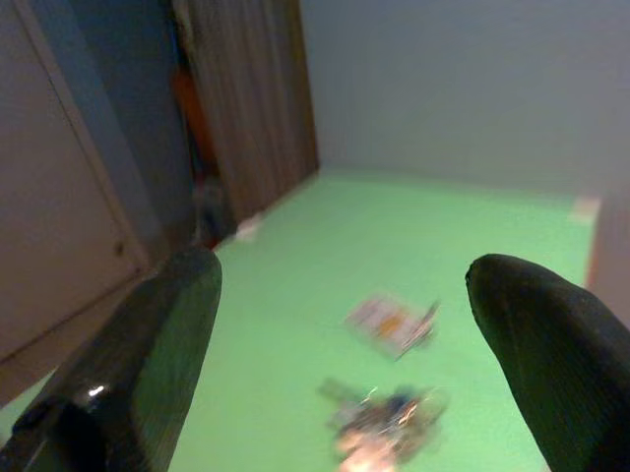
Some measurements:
Estimate depth: the spot at pixel (282, 201).
72.4 cm

What's the z-distance of the spot at pixel (360, 328) from the camera?
40.6 cm

is the spot at pixel (324, 181) further away than 40 cm from cam
Reply YES or NO.
YES

Estimate the true distance between the spot at pixel (360, 328) and the spot at pixel (332, 126).
45.8 cm

the depth at the spot at pixel (519, 329)?
7.8 cm

